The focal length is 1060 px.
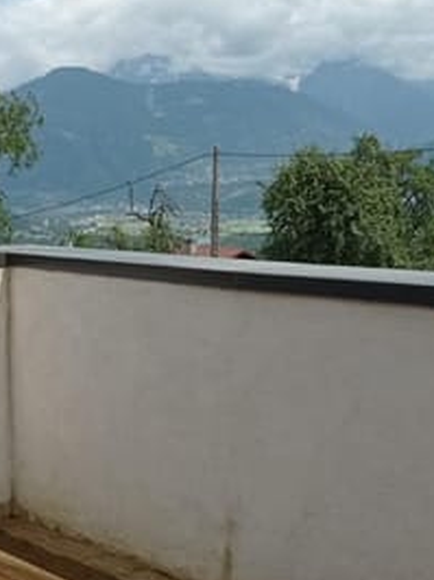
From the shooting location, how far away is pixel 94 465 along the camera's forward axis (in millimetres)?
3557

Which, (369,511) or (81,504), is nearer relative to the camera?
(369,511)

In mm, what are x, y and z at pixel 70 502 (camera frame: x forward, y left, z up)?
(3657, 511, -744)

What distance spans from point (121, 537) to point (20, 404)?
0.68 meters

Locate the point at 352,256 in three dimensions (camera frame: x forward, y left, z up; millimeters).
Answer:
(59097, -7223, 1723)

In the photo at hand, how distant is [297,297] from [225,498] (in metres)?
0.66

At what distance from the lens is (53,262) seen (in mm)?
3650

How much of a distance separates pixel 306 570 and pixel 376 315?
74 cm

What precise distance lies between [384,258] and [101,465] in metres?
56.9

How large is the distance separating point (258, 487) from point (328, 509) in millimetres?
254

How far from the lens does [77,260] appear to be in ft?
11.7

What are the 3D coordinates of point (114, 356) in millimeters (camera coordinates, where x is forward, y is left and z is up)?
(3471, 335, -217)

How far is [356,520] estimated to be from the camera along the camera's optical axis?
2.81 metres

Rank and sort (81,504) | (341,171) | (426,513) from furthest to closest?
(341,171)
(81,504)
(426,513)

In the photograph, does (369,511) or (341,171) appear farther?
(341,171)

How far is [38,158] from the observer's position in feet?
161

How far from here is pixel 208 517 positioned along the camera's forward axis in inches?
126

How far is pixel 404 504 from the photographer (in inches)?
106

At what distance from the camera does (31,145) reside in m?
47.5

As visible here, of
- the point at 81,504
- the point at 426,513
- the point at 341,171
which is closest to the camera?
the point at 426,513

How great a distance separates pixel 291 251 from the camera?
59903 mm

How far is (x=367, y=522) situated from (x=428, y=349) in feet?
1.61
